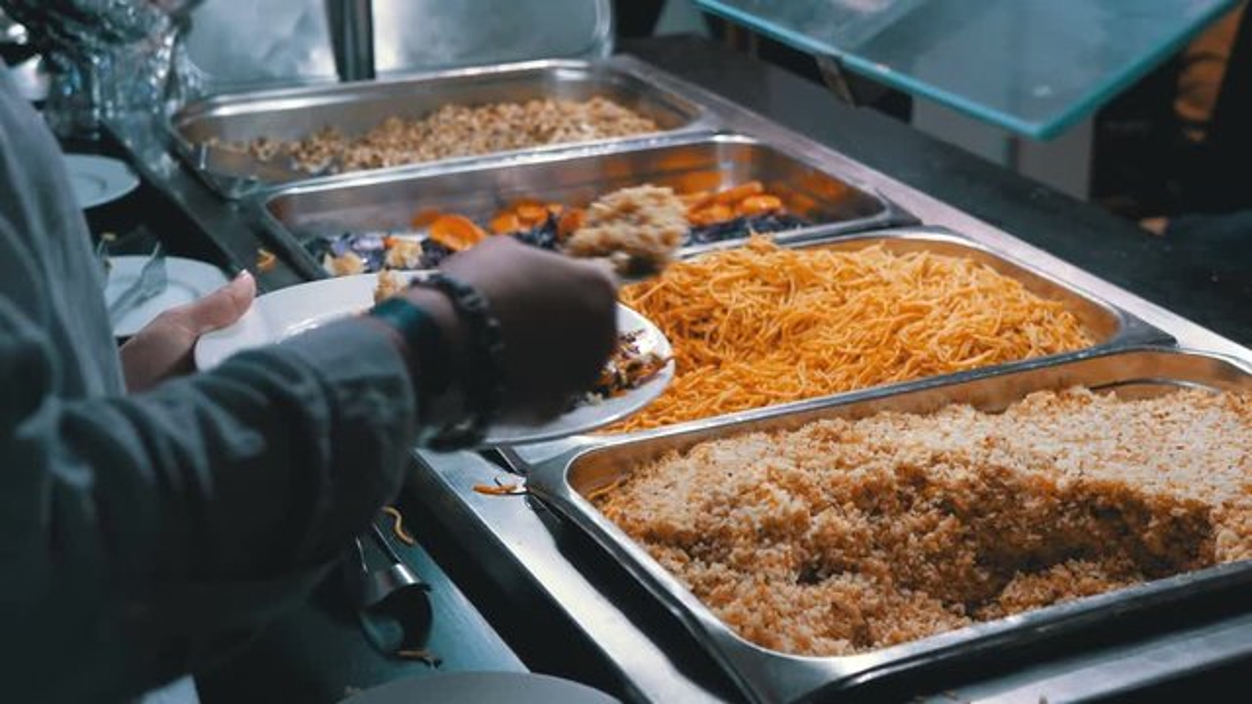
Out of the white ceramic plate located at (360,298) and the beaded bracelet located at (476,366), which one is the farther away? Reply in plain English.
=> Of the white ceramic plate located at (360,298) and the beaded bracelet located at (476,366), the one sitting further away is the white ceramic plate.
I want to know how far the beaded bracelet located at (476,366) is from the white ceramic plate located at (360,298). Answer in m. Reply in plain English.
=> The beaded bracelet located at (476,366) and the white ceramic plate located at (360,298) sit about 0.42m from each other.
From the camera, how far is the rectangular chafing pan located at (581,188) (m)? Reply in plain English.
=> The rectangular chafing pan located at (581,188) has a depth from the camera of 1.92m.
Do you think pixel (1251,192) or pixel (546,525) is closer to the camera? Reply in plain English.
=> In the comparison between pixel (1251,192) and pixel (546,525), the closer to the camera is pixel (546,525).
Judging from the image, how far is the rectangular chafing pan located at (581,188) from pixel (1217,452) (m)? Reply in plain English.
=> As the crow flies, the rectangular chafing pan located at (581,188) to pixel (1217,452) is 0.73m.
